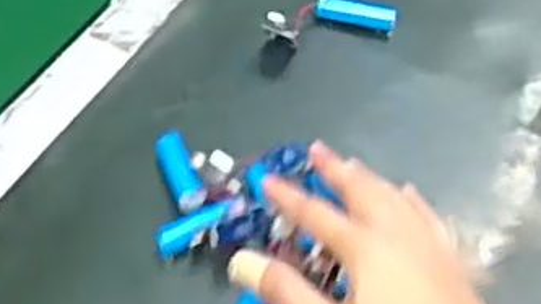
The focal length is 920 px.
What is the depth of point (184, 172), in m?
0.511
